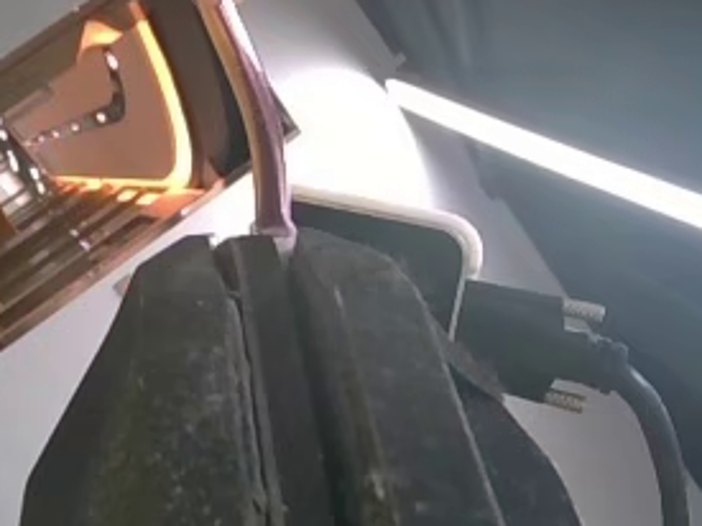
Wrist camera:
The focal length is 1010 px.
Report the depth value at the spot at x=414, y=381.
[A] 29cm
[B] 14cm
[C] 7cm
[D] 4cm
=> [C]
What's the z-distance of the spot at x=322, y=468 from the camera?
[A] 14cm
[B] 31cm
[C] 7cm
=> [C]
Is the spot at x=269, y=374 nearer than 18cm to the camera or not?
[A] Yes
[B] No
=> [A]
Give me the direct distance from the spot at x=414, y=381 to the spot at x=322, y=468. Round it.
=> 1cm
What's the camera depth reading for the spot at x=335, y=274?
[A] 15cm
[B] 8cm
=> [B]
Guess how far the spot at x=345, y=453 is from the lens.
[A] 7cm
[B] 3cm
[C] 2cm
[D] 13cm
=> [A]
